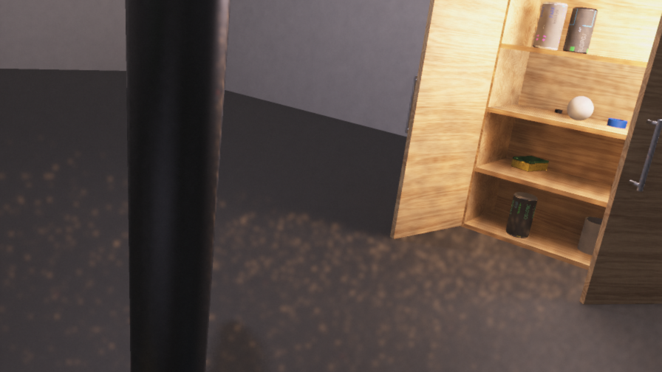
### Camera distance of the point at [425, 269], in cm? A rough figure will do.
131 centimetres.

### Which one's nearer, the point at [196, 243] or the point at [328, 238]?
The point at [196, 243] is the nearer one.

### depth of the point at [360, 318]
(in cm) A rough figure will do.
The point at [360, 318] sits about 105 centimetres away.

### camera to the point at [131, 114] distance pls
(in cm) A rough figure will do.
38 centimetres or so.

### I'm wondering how far the point at [131, 114] is from the point at [328, 238]. (in cm) A rough figure will do.
I'd say 107 centimetres.

